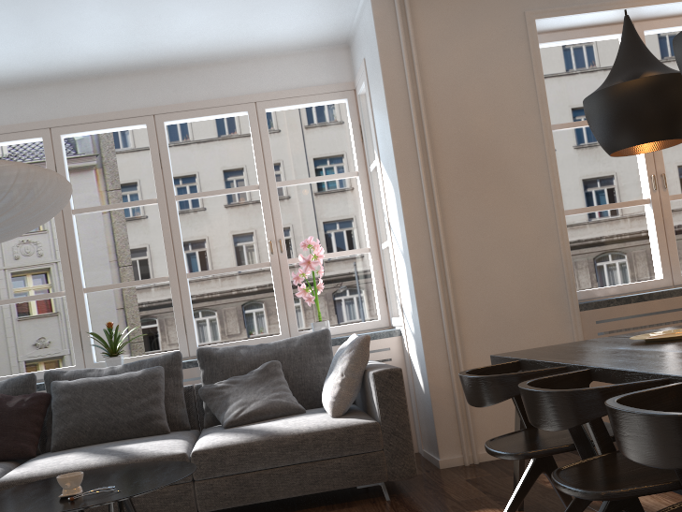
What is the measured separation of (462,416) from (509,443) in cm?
169

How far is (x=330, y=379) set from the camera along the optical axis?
4403 mm

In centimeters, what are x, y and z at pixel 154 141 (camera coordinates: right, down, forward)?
(-125, -76, 560)

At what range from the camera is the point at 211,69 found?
569cm

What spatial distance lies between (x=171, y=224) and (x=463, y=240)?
200cm

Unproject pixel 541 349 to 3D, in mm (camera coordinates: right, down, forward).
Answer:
(858, 402, 3548)

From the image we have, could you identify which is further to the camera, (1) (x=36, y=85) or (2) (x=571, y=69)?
(2) (x=571, y=69)

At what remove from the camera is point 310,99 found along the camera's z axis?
18.8 feet

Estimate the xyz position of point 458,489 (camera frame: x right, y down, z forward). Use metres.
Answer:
(0.59, 1.17, 4.10)

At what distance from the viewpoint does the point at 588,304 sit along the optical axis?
4.84 meters

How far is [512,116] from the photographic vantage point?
4.89 metres

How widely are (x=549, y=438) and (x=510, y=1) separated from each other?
2.93m

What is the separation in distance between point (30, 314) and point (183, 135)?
1711cm

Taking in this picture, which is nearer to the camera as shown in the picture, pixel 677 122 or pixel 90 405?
pixel 677 122

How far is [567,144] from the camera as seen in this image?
51465 mm

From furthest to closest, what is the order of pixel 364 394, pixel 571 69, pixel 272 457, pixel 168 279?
pixel 571 69 > pixel 168 279 > pixel 364 394 > pixel 272 457

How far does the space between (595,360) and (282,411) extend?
2184 mm

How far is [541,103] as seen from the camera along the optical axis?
16.1 feet

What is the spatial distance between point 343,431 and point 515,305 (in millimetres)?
1365

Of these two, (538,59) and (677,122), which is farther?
(538,59)

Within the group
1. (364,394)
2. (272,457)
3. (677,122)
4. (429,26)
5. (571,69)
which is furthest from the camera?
(571,69)

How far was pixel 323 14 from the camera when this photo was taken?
17.0 feet

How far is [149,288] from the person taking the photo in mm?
60307
